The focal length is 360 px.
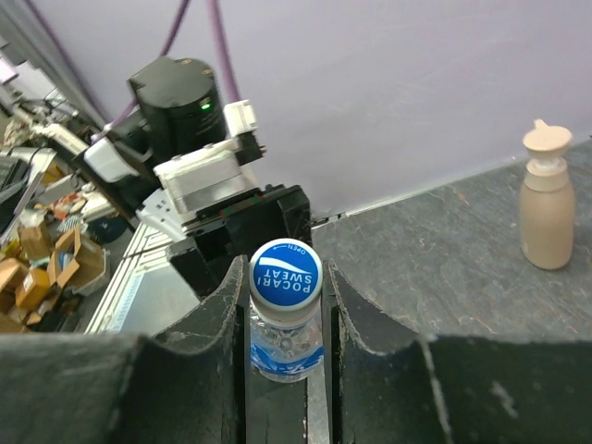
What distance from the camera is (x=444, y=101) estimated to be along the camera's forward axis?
2.281ft

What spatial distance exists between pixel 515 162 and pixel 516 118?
8.9 cm

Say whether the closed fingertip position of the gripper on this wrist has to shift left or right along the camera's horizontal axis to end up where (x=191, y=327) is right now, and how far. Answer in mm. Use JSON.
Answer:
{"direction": "left", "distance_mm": 21}

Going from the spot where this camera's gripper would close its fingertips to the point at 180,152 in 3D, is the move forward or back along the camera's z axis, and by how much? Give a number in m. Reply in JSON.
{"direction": "forward", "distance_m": 0.130}

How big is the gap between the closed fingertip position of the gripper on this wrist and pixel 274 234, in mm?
134

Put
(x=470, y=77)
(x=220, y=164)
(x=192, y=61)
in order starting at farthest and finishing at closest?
(x=470, y=77) → (x=192, y=61) → (x=220, y=164)

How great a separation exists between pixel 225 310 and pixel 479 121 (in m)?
0.770

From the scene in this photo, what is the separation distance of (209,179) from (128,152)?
173 millimetres

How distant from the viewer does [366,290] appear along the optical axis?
63.4 centimetres

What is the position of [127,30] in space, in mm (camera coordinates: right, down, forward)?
(-295, -339, 632)

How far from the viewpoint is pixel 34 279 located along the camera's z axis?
2342 millimetres

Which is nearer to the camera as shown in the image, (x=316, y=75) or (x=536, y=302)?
(x=536, y=302)

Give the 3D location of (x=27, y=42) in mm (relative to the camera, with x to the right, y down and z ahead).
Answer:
(-461, -313, 620)

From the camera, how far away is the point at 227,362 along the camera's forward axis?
0.221ft

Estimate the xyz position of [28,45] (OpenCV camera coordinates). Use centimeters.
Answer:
(-46.2, -30.8, 62.3)

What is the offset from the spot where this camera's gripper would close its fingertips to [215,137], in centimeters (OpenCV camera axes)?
(-5.9, -8.4, 13.2)

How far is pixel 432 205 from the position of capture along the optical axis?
0.710 metres

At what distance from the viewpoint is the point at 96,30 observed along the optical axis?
633mm

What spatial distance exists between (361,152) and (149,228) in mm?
723

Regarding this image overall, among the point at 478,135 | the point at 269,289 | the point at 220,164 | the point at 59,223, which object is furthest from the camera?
the point at 59,223

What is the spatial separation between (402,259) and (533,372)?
25.27 inches

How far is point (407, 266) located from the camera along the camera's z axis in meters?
0.633

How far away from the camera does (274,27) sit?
2.040ft

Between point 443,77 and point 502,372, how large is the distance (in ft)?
2.428

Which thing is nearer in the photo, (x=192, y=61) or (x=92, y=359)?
(x=92, y=359)

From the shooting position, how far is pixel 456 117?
716 mm

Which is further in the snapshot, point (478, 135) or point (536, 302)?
point (478, 135)
